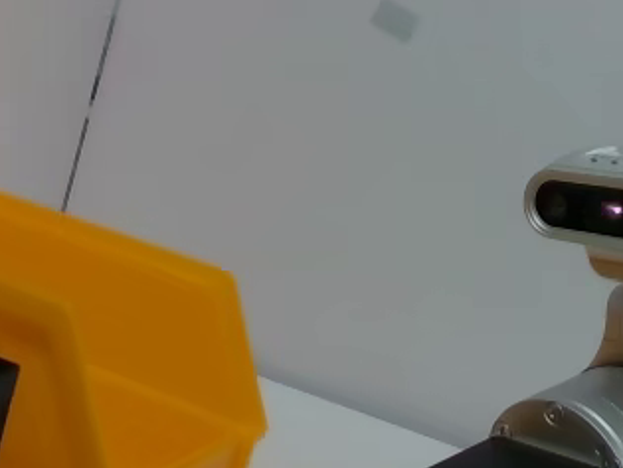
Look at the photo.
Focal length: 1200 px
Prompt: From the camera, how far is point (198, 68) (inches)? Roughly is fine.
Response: 33 in

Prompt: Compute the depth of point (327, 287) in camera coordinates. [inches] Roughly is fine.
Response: 33 in

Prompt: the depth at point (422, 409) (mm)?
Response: 827 mm

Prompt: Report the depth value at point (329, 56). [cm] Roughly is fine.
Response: 82 cm

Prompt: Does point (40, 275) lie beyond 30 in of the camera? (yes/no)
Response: no

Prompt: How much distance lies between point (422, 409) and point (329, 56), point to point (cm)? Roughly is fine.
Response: 25 cm

